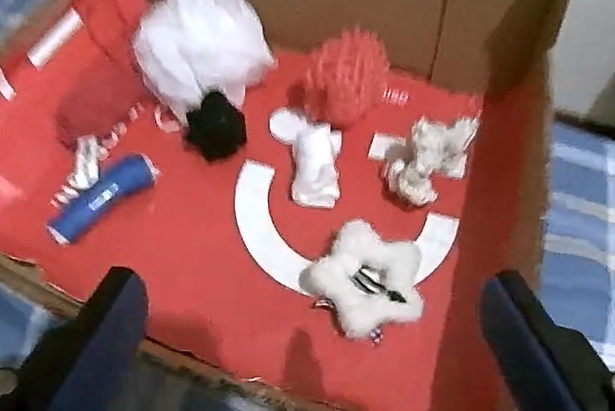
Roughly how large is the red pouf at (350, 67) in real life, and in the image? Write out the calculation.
True span ≈ 6.9 cm
Endpoints: (320, 122), (371, 32)
Apparent span = sqrt((371 - 320)^2 + (122 - 32)^2) = 103 px
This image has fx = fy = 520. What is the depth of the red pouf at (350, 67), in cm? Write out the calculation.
Distance from the camera = focal length * true span / apparent span = 520 * 6.9 / 103 = 34.8 cm
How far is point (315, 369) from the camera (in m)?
0.244
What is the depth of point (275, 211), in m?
0.311
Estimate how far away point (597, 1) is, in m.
1.088
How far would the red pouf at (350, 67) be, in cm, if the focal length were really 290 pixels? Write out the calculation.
Distance from the camera = focal length * true span / apparent span = 290 * 6.9 / 103 = 19.4 cm
